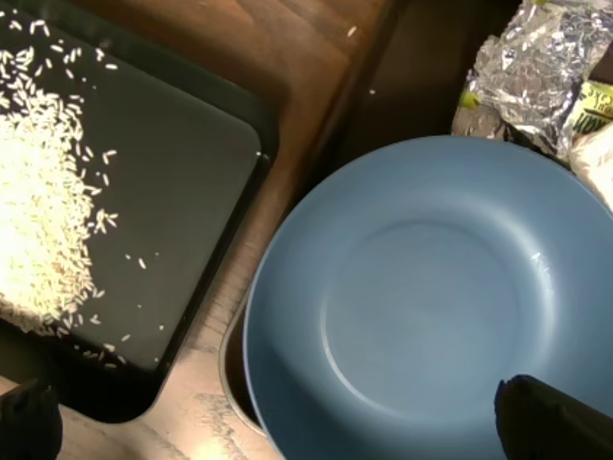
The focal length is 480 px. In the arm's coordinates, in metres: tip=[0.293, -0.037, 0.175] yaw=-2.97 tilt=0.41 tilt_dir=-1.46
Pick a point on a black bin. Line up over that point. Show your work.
Black bin: pixel (213, 164)
Where the gripper would land: (266, 290)
Offset right in the image ≈ -0.031 m
Offset up in the image ≈ 0.066 m
Image right, in the arm's axes = (cos(yaw), sin(yaw)) = (cos(-2.97), sin(-2.97)) = (-0.985, -0.171)
Image up, in the arm's axes = (-sin(yaw), cos(yaw)) = (0.171, -0.985)
Move = offset right * image right + offset up * image up = -0.031 * (-0.985, -0.171) + 0.066 * (0.171, -0.985) = (0.042, -0.060) m
New position = tip + move = (0.293, -0.037) + (0.042, -0.060) = (0.335, -0.097) m
Length of the move = sqrt(0.042^2 + (-0.060)^2) = 0.073 m
Lined up before moving (within 0.02 m)? 0.073 >= 0.02, so no
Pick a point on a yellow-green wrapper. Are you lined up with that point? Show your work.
Yellow-green wrapper: pixel (585, 104)
Where the gripper would land: (266, 290)
Offset right in the image ≈ 0.175 m
Offset up in the image ≈ 0.101 m
Image right, in the arm's axes = (cos(yaw), sin(yaw)) = (cos(-2.97), sin(-2.97)) = (-0.985, -0.171)
Image up, in the arm's axes = (-sin(yaw), cos(yaw)) = (0.171, -0.985)
Move = offset right * image right + offset up * image up = 0.175 * (-0.985, -0.171) + 0.101 * (0.171, -0.985) = (-0.155, -0.129) m
New position = tip + move = (0.293, -0.037) + (-0.155, -0.129) = (0.138, -0.166) m
Length of the move = sqrt((-0.155)^2 + (-0.129)^2) = 0.202 m
Lined up (within 0.02 m)? 0.202 >= 0.02, so no
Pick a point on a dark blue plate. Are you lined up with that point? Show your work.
Dark blue plate: pixel (448, 308)
Where the gripper would land: (266, 290)
Offset right in the image ≈ 0.107 m
Offset up in the image ≈ -0.016 m
Image right, in the arm's axes = (cos(yaw), sin(yaw)) = (cos(-2.97), sin(-2.97)) = (-0.985, -0.171)
Image up, in the arm's axes = (-sin(yaw), cos(yaw)) = (0.171, -0.985)
Move = offset right * image right + offset up * image up = 0.107 * (-0.985, -0.171) + (-0.016) * (0.171, -0.985) = (-0.108, -0.003) m
New position = tip + move = (0.293, -0.037) + (-0.108, -0.003) = (0.185, -0.040) m
Length of the move = sqrt((-0.108)^2 + (-0.003)^2) = 0.108 m
Lined up (within 0.02 m)? 0.108 >= 0.02, so no
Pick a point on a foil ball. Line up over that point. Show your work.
Foil ball: pixel (534, 60)
Where the gripper would land: (266, 290)
Offset right in the image ≈ 0.133 m
Offset up in the image ≈ 0.117 m
Image right, in the arm's axes = (cos(yaw), sin(yaw)) = (cos(-2.97), sin(-2.97)) = (-0.985, -0.171)
Image up, in the arm's axes = (-sin(yaw), cos(yaw)) = (0.171, -0.985)
Move = offset right * image right + offset up * image up = 0.133 * (-0.985, -0.171) + 0.117 * (0.171, -0.985) = (-0.111, -0.138) m
New position = tip + move = (0.293, -0.037) + (-0.111, -0.138) = (0.182, -0.175) m
Length of the move = sqrt((-0.111)^2 + (-0.138)^2) = 0.177 m
Lined up before moving (within 0.02 m)? 0.177 >= 0.02, so no
